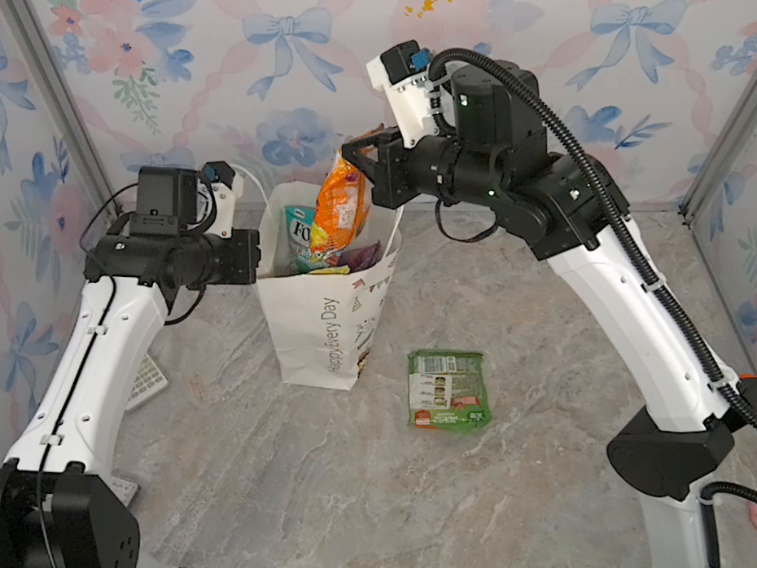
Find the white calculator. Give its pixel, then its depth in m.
(150, 380), 0.971 m
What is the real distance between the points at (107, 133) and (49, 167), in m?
0.129
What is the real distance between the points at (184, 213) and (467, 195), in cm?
29.3
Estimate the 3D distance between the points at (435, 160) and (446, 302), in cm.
55.4
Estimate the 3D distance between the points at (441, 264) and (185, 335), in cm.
47.8
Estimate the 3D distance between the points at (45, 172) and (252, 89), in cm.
38.0
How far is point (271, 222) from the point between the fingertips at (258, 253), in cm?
6.9
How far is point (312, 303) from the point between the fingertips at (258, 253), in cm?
10.1
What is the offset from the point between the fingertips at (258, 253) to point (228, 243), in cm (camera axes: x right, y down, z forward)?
-1.7, -0.9, -10.4
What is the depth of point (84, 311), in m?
0.518
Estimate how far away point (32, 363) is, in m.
0.987
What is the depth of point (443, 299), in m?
1.093
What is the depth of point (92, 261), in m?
0.550
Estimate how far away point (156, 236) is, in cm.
61.5
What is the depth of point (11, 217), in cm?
94.5
